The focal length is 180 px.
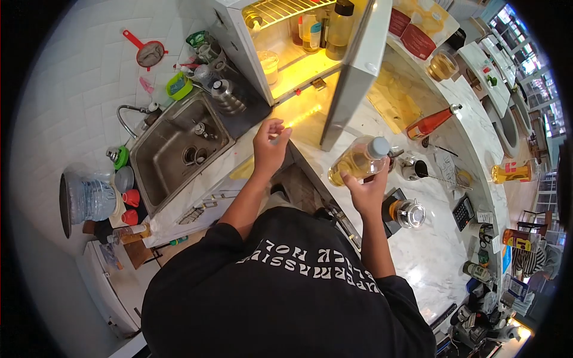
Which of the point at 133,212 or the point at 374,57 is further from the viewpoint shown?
the point at 133,212

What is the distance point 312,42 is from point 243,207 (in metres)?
0.645

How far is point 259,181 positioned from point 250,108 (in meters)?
0.384

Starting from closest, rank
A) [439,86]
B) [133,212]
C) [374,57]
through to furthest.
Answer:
[374,57] → [439,86] → [133,212]

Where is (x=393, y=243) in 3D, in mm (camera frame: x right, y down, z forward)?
(401, 226, 613)

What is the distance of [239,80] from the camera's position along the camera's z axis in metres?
0.616

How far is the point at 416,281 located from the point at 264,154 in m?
0.814

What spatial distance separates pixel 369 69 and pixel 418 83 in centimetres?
61.2

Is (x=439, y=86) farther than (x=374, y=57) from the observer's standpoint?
Yes

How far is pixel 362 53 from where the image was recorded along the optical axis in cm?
17.2

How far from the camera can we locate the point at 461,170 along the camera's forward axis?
1.859 feet

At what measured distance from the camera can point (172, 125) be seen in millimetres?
799

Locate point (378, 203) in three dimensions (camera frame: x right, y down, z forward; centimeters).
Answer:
(17.7, 3.5, 34.1)

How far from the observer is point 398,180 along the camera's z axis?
622 mm

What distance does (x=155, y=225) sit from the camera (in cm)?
65.7

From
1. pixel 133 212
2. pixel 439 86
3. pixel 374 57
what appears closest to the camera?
pixel 374 57

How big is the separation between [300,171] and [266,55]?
98.1 cm

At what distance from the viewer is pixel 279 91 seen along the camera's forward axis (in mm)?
624

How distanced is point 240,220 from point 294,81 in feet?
1.785

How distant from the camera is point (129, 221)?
60.6 cm

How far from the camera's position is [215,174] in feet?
2.219

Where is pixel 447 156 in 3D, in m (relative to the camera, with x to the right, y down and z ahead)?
(0.711, -0.132, 0.596)
